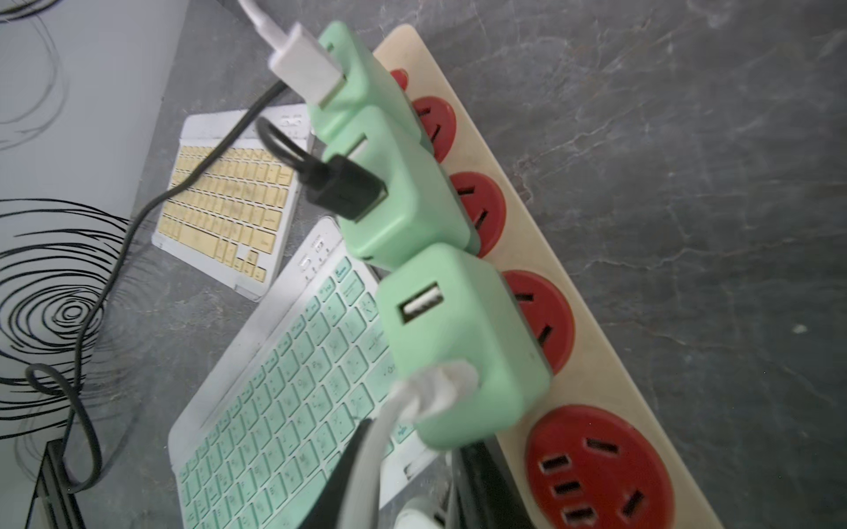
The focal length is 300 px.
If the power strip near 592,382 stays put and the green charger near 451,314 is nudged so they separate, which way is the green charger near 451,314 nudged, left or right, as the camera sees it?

left

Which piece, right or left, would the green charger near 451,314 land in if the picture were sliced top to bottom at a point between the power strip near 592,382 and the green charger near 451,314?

left

